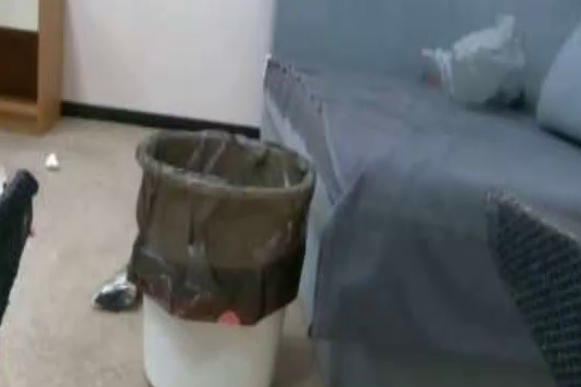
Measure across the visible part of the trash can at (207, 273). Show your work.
True size ≈ 22.3 cm
Edge pixels: (129, 268), (299, 280)
Size in pixels = √((299 - 129)² + (280 - 268)²) = 170 px
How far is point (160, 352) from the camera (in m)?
0.71
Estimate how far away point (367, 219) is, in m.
0.67
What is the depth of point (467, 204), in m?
0.67
